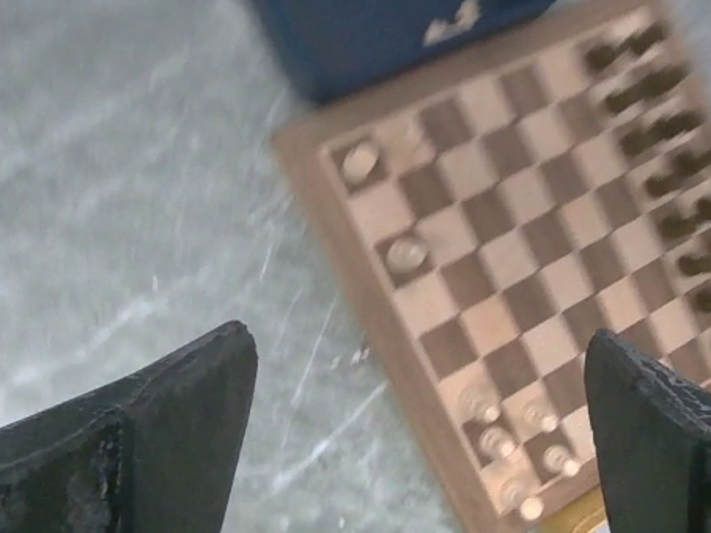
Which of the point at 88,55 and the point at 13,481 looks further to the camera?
the point at 88,55

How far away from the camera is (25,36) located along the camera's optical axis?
1.322 ft

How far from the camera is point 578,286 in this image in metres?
0.425

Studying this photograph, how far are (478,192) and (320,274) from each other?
110mm

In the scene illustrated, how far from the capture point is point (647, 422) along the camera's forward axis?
98 millimetres

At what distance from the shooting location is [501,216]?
41.7 cm

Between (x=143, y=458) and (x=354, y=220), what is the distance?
12.22 inches

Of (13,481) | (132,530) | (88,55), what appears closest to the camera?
(13,481)

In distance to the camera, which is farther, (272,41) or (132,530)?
(272,41)

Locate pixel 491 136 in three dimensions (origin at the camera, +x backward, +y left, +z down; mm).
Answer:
(-417, -86, -82)

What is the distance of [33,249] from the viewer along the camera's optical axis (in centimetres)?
40.1

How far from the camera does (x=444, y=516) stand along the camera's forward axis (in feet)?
1.423

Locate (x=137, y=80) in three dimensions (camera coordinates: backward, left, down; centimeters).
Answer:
(-41.1, 12.5, -10.8)

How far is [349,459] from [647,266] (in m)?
0.231

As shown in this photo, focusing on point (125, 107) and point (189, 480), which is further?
point (125, 107)

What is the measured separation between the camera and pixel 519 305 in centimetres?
41.8

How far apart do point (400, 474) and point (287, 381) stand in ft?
0.305

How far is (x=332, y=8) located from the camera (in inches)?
16.80

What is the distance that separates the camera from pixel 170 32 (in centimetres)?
41.5

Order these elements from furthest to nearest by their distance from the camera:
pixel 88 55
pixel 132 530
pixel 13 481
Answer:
pixel 88 55, pixel 132 530, pixel 13 481

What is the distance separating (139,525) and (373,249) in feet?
1.025

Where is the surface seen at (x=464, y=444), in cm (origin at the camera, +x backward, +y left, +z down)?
(-41.1, -6.8, 10.9)
